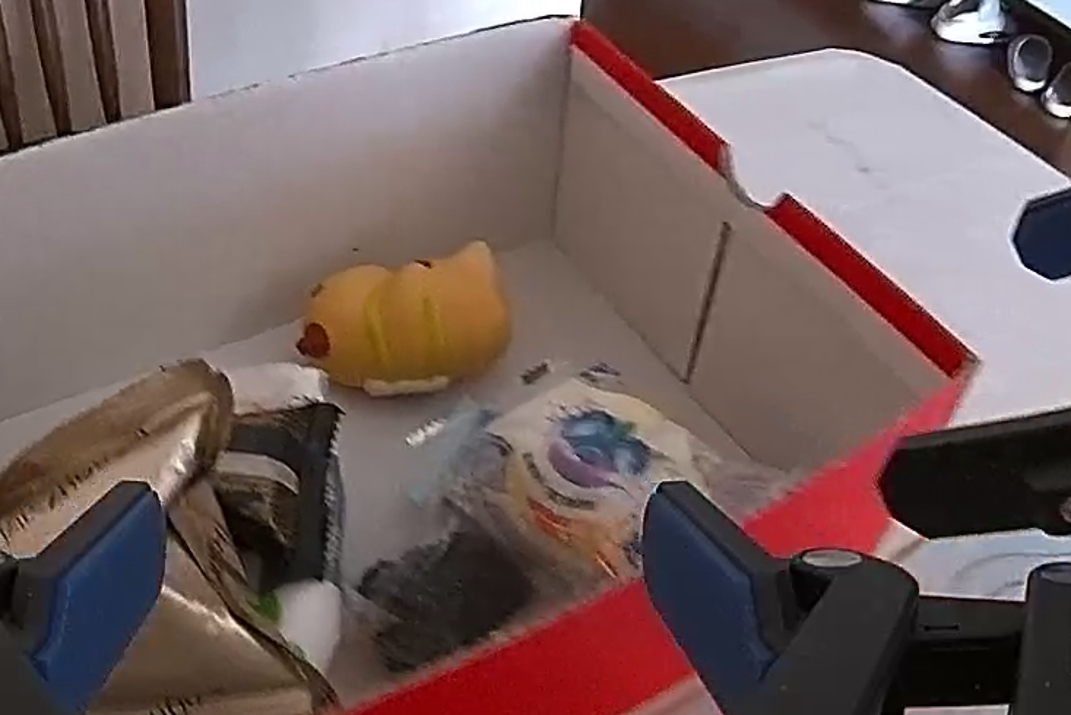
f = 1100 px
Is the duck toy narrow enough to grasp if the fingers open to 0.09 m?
Yes.
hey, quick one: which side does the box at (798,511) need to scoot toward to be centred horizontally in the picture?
Left.
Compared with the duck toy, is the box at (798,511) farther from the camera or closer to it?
Closer.
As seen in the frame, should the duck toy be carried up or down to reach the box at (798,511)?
Down.
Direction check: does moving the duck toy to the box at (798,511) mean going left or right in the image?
Right.
